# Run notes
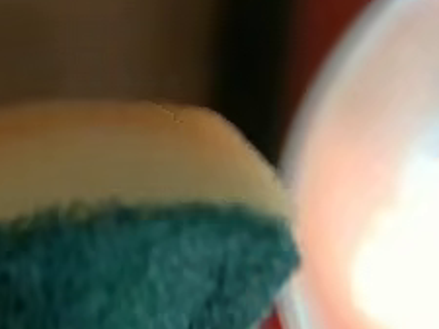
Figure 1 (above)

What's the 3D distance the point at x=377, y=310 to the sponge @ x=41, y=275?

The actual distance between the point at x=377, y=310 and the sponge @ x=41, y=275 is close to 7.4 inches.

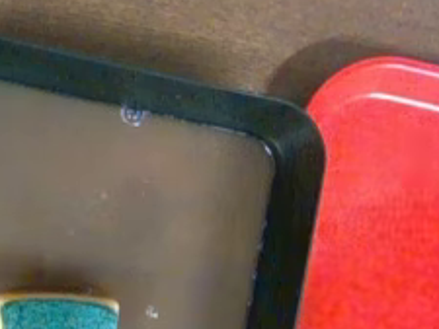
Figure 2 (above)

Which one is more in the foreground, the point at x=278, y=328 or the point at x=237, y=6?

Of the point at x=278, y=328 and the point at x=237, y=6, the one in front from the camera's view is the point at x=278, y=328.

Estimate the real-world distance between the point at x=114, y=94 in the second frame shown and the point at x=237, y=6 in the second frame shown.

Measured point to point, the point at x=114, y=94 in the second frame shown and the point at x=237, y=6 in the second frame shown are 3.4 inches apart.

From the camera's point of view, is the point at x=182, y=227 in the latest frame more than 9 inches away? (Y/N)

Y

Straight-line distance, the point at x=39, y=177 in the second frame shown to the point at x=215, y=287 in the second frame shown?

The point at x=39, y=177 in the second frame shown and the point at x=215, y=287 in the second frame shown are 3.9 inches apart.

